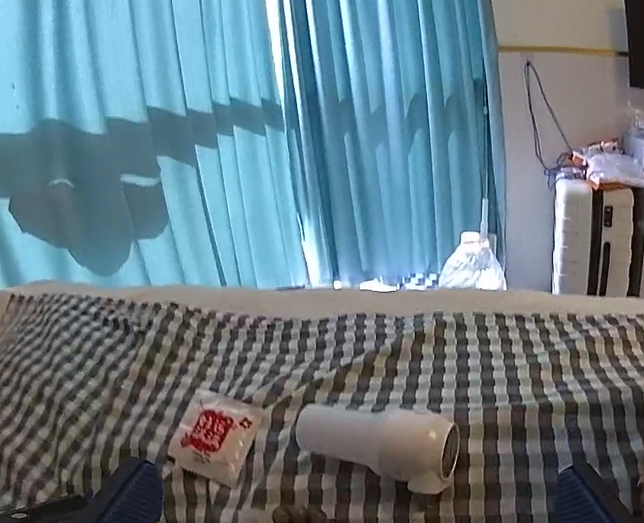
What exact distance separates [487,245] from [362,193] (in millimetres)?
800

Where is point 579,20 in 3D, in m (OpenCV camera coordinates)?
(1.007, -1.030, 1.543)

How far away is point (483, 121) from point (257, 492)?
1.927m

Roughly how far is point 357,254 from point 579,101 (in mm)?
1275

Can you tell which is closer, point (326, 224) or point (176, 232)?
point (176, 232)

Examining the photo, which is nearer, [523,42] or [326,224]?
[523,42]

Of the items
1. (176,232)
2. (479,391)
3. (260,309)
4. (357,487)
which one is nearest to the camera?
(357,487)

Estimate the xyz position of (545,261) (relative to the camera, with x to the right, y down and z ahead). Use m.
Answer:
(0.975, -0.021, 1.914)

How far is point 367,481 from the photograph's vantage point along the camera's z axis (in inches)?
10.63

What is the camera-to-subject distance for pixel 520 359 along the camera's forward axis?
340 millimetres

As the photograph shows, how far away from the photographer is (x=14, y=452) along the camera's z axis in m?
0.344

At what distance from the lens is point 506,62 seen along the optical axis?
1734 mm

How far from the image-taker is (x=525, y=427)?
0.263 m

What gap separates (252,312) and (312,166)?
5.799ft

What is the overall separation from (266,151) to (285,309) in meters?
1.574

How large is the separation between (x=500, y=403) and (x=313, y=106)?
6.628ft

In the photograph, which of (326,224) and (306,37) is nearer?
(306,37)

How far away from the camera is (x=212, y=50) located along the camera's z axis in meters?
1.554

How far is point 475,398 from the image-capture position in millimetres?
301

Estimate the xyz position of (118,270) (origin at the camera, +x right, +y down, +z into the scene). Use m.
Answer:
(-0.511, 0.011, 1.111)

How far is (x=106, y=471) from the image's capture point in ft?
1.097

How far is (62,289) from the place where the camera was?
0.619 m

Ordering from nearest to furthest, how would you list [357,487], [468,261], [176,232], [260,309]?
[357,487]
[260,309]
[176,232]
[468,261]
